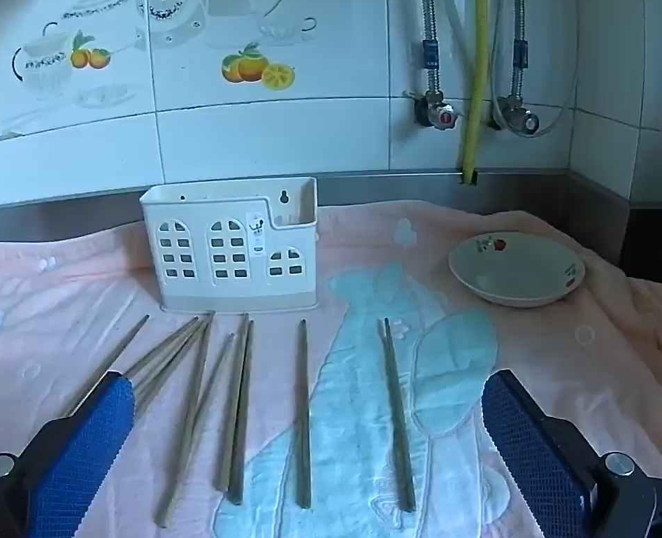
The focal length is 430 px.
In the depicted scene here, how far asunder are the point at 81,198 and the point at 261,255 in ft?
1.04

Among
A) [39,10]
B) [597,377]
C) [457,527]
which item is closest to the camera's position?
[457,527]

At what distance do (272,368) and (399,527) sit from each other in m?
0.20

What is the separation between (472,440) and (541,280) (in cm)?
28.2

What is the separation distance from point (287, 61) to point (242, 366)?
1.301 feet

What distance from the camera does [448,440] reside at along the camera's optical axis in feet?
1.07

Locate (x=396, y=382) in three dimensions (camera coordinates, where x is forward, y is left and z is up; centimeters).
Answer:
(38.9, -6.1, -10.5)

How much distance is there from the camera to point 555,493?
0.225 ft

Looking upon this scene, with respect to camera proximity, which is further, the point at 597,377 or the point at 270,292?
the point at 270,292

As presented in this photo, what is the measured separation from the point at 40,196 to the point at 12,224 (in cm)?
6.9

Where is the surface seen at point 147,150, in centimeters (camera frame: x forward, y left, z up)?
(56.2, 26.2, 16.9)

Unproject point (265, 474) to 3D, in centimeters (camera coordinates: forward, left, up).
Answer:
(29.9, 4.7, -15.7)

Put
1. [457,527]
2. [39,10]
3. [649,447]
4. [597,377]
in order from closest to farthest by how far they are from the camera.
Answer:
[457,527], [649,447], [597,377], [39,10]

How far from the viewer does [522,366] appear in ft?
1.30

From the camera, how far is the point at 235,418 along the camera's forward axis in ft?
1.14

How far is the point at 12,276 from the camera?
55.0 cm

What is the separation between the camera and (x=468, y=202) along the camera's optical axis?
627 millimetres

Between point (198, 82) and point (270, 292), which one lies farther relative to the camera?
point (198, 82)

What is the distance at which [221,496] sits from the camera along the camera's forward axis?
27.8cm

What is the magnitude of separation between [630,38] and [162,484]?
2.439ft

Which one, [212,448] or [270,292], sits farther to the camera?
[270,292]

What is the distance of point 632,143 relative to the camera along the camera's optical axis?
48.1cm

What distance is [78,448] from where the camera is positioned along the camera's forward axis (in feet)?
0.24
